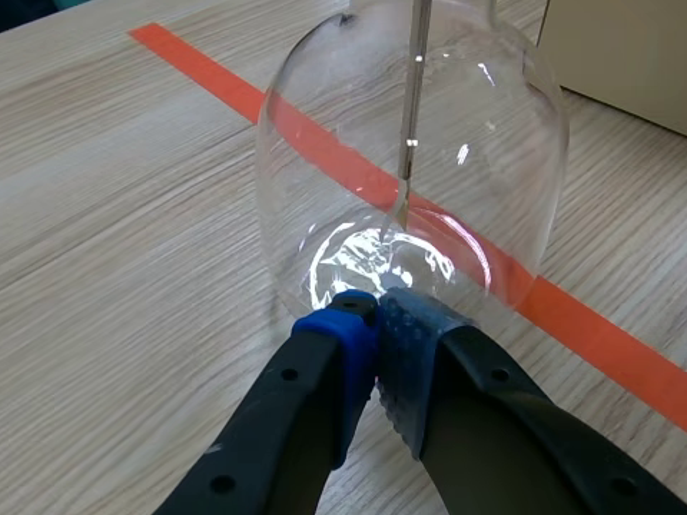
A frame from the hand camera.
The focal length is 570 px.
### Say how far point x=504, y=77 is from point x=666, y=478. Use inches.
About 4.8in apart.

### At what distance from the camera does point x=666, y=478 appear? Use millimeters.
It's roughly 160mm from the lens.

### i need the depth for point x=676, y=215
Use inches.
About 9.1in from the camera.

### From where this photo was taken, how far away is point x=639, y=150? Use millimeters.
That's 259mm.

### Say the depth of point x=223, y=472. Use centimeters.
Maybe 6.5cm.

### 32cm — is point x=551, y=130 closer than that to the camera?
Yes

